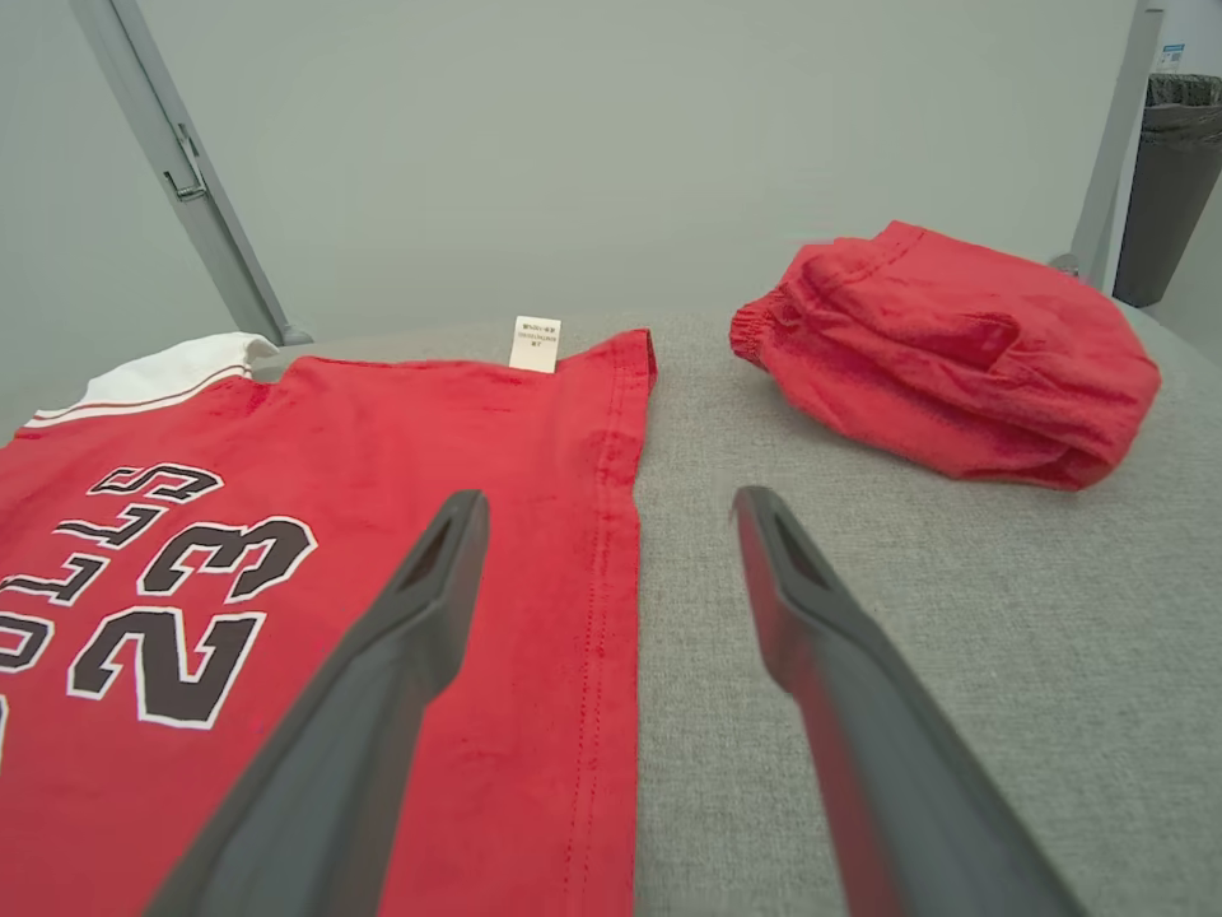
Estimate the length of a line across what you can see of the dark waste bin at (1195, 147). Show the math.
Physical span ≈ 30.1 cm
Edges: (1175, 269), (1207, 77)
Apparent span = sqrt((1207 - 1175)^2 + (269 - 77)^2) = 195 px
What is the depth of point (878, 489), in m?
0.244
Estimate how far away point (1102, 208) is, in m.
0.629
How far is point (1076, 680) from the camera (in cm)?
18.0
